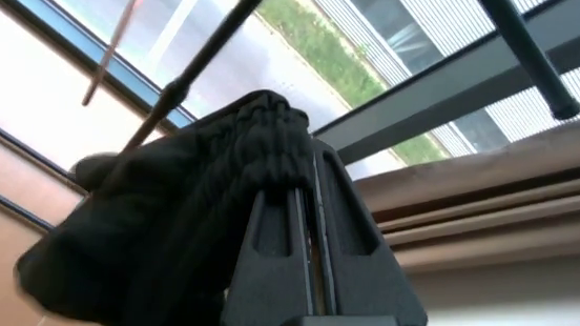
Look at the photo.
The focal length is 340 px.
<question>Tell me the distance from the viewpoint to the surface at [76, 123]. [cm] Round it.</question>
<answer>116 centimeters</answer>
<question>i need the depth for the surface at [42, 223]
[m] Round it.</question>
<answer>1.01 meters</answer>
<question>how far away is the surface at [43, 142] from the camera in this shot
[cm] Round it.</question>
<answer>108 centimeters</answer>
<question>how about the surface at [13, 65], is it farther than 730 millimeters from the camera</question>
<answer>yes</answer>
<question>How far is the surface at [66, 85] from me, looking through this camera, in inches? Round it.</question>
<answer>46 inches</answer>
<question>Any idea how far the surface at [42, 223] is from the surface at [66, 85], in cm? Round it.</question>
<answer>50 centimeters</answer>
